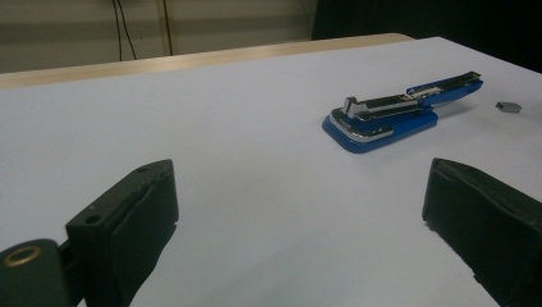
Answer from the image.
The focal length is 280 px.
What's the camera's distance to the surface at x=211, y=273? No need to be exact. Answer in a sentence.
The estimated depth of the surface at x=211, y=273 from the camera is 16 cm.

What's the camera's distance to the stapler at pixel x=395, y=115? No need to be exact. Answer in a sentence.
The estimated depth of the stapler at pixel x=395, y=115 from the camera is 29 cm.

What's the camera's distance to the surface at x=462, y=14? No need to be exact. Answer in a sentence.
The estimated depth of the surface at x=462, y=14 from the camera is 85 cm.

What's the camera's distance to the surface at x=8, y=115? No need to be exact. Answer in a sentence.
The estimated depth of the surface at x=8, y=115 from the camera is 26 cm.

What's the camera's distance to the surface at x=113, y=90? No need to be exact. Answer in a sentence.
The estimated depth of the surface at x=113, y=90 from the camera is 31 cm.

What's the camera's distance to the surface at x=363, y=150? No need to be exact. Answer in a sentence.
The estimated depth of the surface at x=363, y=150 from the camera is 26 cm.

